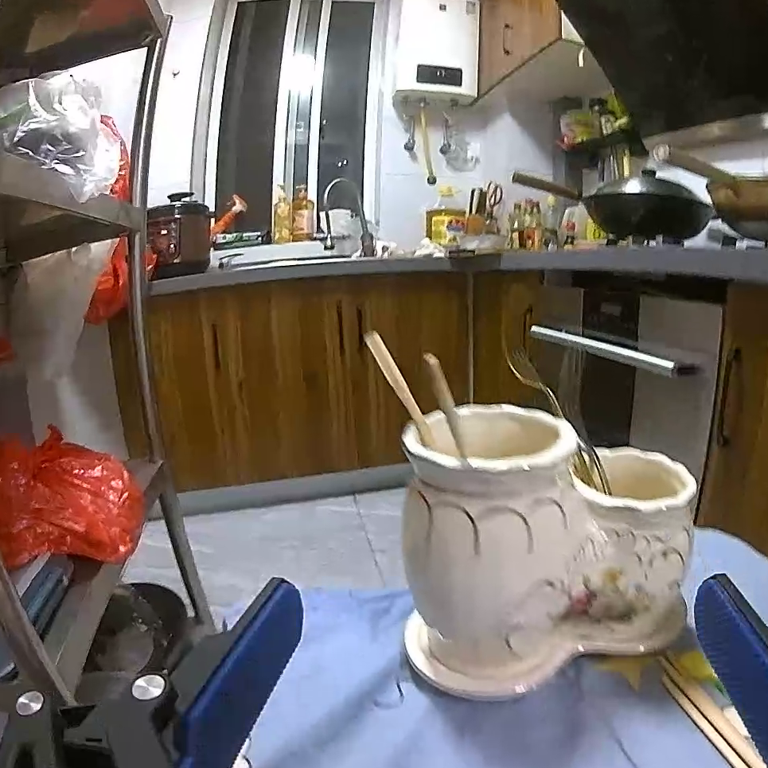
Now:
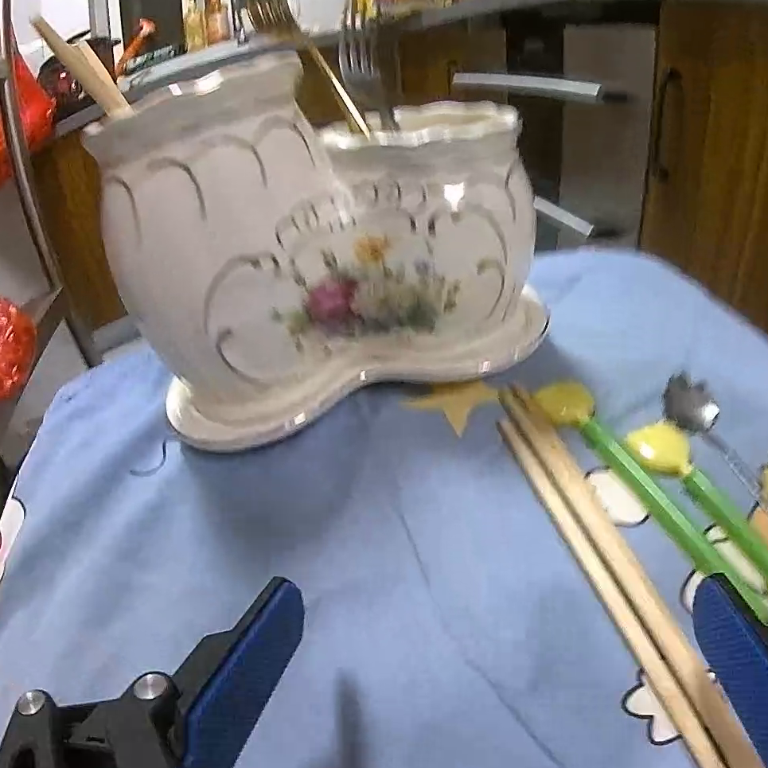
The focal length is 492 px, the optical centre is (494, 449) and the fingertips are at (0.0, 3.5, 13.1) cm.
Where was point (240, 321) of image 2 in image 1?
[527, 619]
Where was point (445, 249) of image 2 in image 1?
[654, 576]
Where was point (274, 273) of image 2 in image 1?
[560, 591]
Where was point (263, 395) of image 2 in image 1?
[516, 662]
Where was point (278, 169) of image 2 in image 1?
[572, 521]
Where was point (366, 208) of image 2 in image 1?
[613, 548]
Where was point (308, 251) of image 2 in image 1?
[577, 576]
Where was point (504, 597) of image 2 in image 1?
out of view
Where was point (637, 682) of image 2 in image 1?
out of view
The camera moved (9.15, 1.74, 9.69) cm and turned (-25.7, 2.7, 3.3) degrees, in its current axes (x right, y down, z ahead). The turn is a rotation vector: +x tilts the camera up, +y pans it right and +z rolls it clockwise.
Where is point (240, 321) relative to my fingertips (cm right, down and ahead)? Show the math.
In image 1: (527, 619)
Lens distortion: too large to triangulate
Estimated depth ≈ 14.3 cm
Right of the camera ≈ -8.4 cm
Down from the camera ≈ -4.2 cm
From the fingertips = (right, down, depth) − fingertips = (-8.4, -4.2, 14.3) − (0.0, 3.5, 13.1) = (-8.4, -7.7, 1.2) cm
Between the fingers? no
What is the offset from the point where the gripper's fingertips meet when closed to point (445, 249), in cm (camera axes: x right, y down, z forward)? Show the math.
In image 1: (654, 576)
Lens distortion: too large to triangulate
Estimated depth ≈ 15.8 cm
Right of the camera ≈ -1.7 cm
Down from the camera ≈ -6.8 cm
From the fingertips = (right, down, depth) − fingertips = (-1.7, -6.8, 15.8) − (0.0, 3.5, 13.1) = (-1.7, -10.3, 2.7) cm
Between the fingers? no
